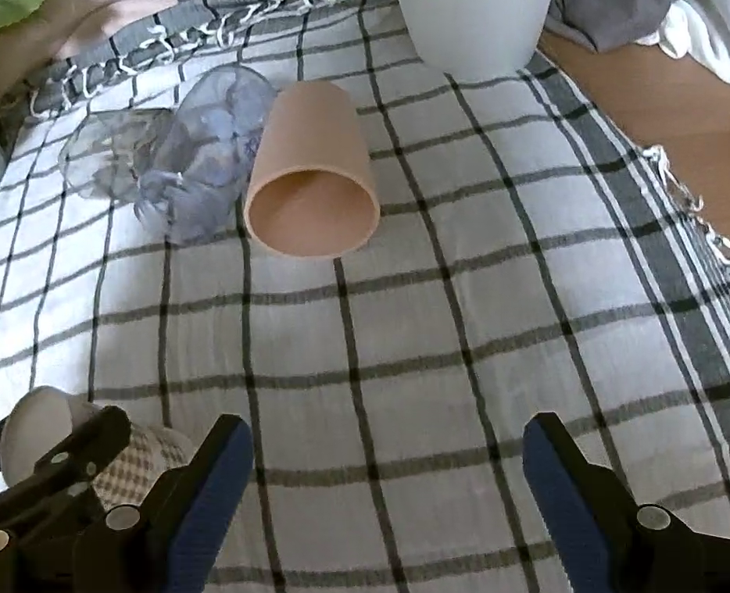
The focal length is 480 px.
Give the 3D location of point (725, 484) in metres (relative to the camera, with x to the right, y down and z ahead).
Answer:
(0.177, 0.094, 0.175)

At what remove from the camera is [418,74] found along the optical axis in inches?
13.58

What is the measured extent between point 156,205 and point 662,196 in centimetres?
32.3

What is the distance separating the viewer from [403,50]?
0.364m

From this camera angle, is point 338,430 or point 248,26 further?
point 248,26

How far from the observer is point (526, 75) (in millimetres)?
325

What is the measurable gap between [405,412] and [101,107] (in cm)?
43.4

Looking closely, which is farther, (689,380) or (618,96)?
(618,96)

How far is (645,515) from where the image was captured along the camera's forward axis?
0.227 ft

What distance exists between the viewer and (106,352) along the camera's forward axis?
0.277 m

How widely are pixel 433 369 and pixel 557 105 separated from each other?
8.39 inches

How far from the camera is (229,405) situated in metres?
0.246

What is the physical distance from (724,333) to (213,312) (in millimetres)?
295

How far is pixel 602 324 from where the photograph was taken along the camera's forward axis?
0.751 ft

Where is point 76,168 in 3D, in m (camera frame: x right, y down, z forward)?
(-0.255, -0.112, 0.360)

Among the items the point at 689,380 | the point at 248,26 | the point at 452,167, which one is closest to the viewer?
the point at 689,380

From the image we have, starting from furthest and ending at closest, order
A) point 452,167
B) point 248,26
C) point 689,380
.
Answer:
point 248,26 → point 452,167 → point 689,380

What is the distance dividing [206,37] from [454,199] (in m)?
0.343

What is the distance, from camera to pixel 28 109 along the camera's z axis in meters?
0.441

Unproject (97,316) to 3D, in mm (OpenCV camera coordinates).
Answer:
(-183, 14, 292)

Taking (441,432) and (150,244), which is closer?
(441,432)

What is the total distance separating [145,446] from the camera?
19.4 cm

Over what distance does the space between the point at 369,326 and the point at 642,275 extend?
155mm
